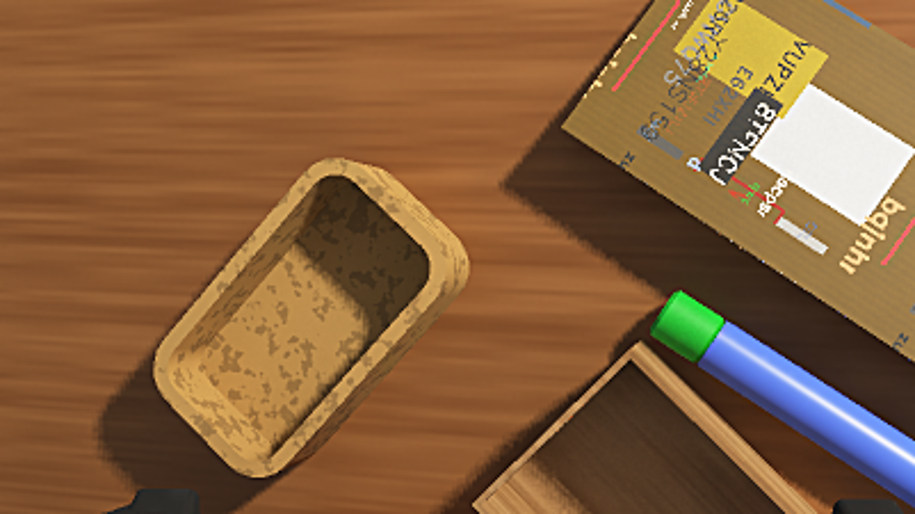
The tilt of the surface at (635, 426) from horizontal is 0°.
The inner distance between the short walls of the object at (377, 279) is 6.9 centimeters.
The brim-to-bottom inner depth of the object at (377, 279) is 2.0 centimeters.
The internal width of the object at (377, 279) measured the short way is 3.7 centimeters.
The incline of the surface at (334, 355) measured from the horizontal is 0°.
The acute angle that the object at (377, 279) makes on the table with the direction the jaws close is 48°.
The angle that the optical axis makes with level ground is 77°.
